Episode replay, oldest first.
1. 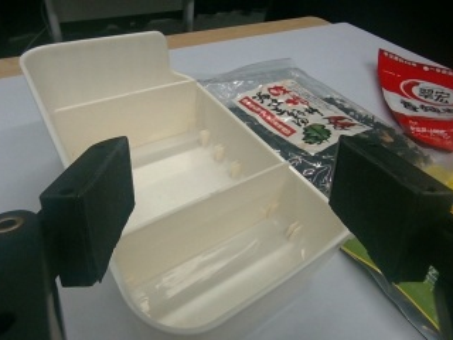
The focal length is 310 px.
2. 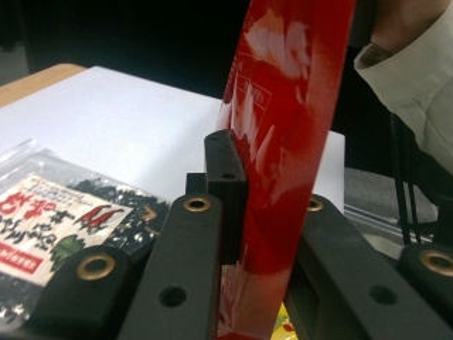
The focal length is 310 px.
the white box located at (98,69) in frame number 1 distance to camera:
25.6cm
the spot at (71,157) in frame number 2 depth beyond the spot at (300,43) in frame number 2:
31.6cm
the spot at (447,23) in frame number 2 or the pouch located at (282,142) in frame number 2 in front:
The pouch located at (282,142) in frame number 2
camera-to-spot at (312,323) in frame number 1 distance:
19.8cm
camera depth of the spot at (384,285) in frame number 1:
21.4cm
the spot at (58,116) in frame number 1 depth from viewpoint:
21.7cm
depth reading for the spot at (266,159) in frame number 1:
24.1cm
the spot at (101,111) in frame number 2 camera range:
48.0cm
